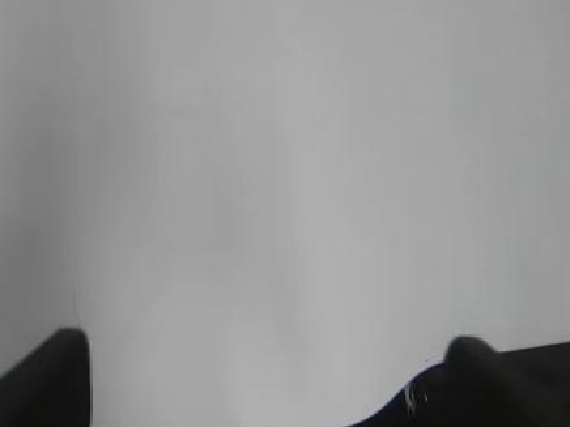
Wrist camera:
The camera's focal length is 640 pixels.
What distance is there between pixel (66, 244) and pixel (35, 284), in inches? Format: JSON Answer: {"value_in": 0.9}
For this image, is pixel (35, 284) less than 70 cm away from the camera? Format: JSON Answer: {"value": true}
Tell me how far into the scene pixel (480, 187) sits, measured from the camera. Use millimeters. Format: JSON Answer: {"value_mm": 358}
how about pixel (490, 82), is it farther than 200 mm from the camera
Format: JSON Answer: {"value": true}
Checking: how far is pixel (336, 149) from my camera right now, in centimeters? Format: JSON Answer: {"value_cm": 34.9}
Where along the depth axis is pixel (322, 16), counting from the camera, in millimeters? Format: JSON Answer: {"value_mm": 359}
